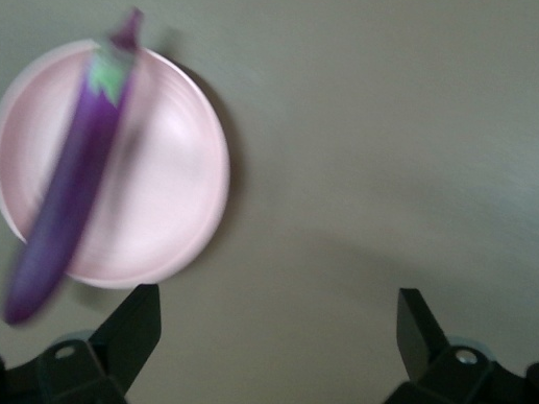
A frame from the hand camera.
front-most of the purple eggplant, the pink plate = the purple eggplant
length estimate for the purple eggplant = 24 cm
